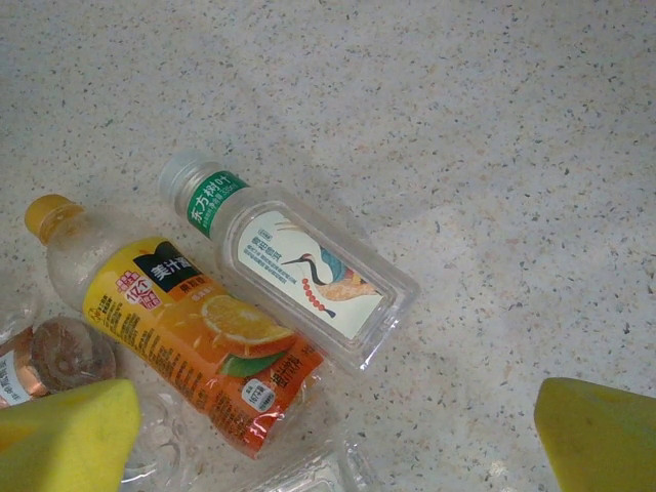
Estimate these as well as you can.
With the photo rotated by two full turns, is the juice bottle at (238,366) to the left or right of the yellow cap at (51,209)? right
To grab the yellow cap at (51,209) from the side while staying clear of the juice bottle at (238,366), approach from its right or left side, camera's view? left
